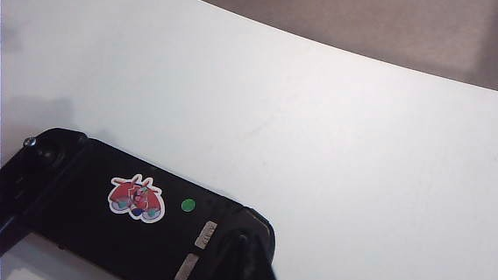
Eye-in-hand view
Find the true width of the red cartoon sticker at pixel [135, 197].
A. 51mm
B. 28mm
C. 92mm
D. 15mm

B. 28mm

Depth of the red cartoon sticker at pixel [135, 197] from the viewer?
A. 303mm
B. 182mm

A. 303mm

